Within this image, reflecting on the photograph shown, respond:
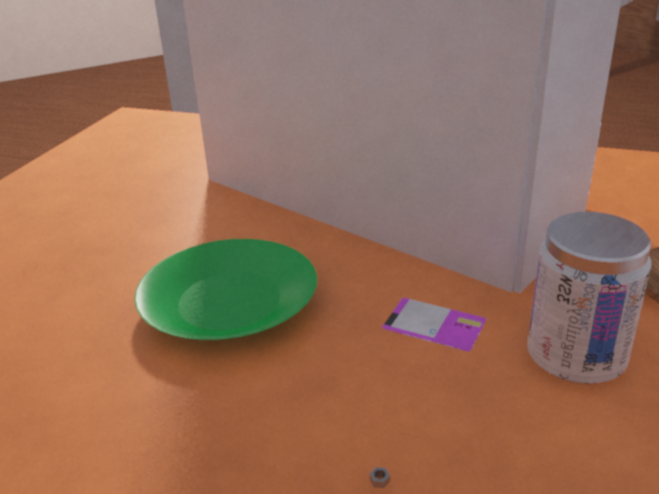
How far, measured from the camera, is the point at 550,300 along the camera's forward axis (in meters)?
0.548

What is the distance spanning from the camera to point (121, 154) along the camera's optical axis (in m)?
1.035

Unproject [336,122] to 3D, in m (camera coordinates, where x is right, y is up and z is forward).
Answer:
(0.008, 0.135, 0.748)

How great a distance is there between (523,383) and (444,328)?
95mm

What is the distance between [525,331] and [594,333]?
0.101 metres

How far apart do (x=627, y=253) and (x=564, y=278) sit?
49 millimetres

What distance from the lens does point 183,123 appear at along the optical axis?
1.141 metres

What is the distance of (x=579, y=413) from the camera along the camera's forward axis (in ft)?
1.780

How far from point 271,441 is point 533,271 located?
0.328 meters

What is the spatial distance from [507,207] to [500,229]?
0.087 ft

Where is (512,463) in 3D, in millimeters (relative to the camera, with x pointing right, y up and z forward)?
(134, -159, 503)

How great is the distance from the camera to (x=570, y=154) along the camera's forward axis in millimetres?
677

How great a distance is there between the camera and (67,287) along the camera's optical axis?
0.731m

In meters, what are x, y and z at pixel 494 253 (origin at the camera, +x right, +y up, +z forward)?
(0.165, -0.006, 0.683)

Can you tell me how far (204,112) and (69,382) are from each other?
41.3cm

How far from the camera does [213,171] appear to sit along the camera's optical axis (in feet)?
3.058

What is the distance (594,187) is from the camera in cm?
88.3

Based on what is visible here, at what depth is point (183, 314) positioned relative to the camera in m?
0.675
